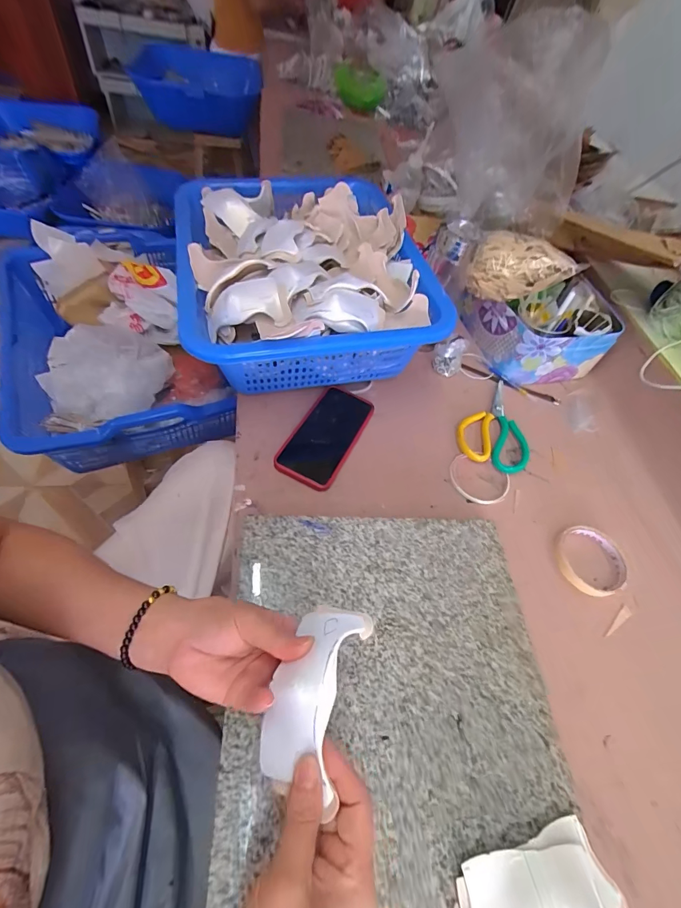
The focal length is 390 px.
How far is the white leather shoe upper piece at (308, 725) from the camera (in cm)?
26.7
